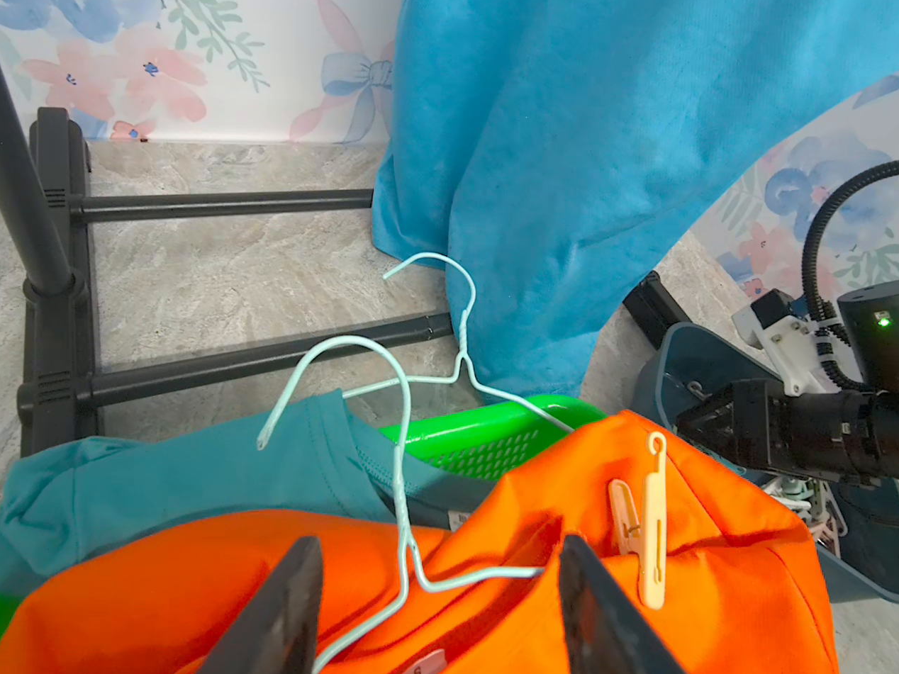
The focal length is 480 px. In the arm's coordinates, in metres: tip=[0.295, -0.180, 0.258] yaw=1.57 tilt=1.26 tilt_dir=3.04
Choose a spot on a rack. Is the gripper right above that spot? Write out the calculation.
Rack: at (33, 173)
Where the gripper would land: (340, 655)
Offset right in the picture ≈ -0.200 m
Offset up in the picture ≈ 0.194 m
Picture right, in the arm's axes = (cos(yaw), sin(yaw)) = (cos(1.57), sin(1.57)) = (0.001, 1.000)
Picture up, in the arm's axes = (-sin(yaw), cos(yaw)) = (-1.000, 0.001)
Move = offset right × picture right + offset up × picture up = -0.200 × (0.001, 1.000) + 0.194 × (-1.000, 0.001) = (-0.194, -0.200) m
New position = tip + move = (0.295, -0.180) + (-0.194, -0.200) = (0.101, -0.380) m
Length of the move = √((-0.194)² + (-0.200)²) = 0.279 m
Lined up (within 0.02 m)? 0.279 ≥ 0.02, so no
